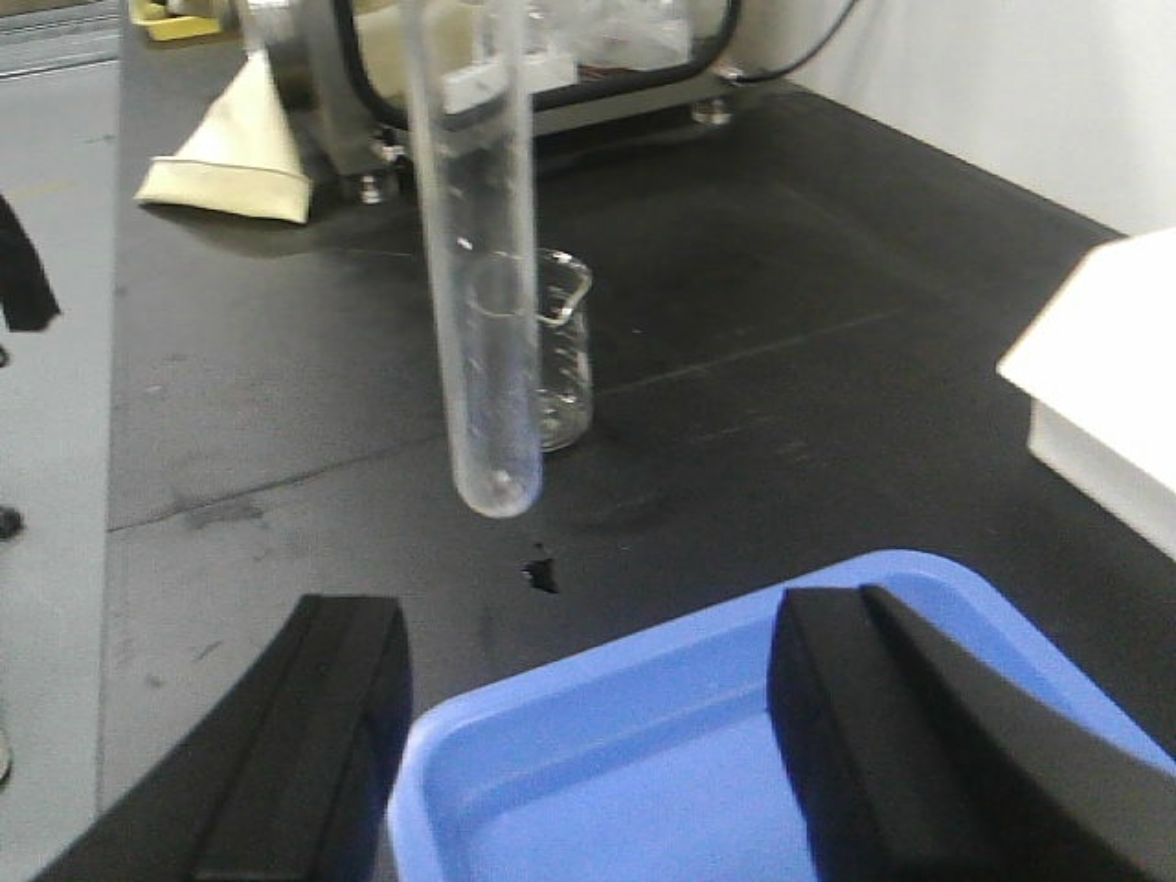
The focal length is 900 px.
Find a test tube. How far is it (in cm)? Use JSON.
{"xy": [467, 111], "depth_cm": 21.2}
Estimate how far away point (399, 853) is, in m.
0.311
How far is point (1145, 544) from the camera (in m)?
0.468
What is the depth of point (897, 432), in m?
0.551
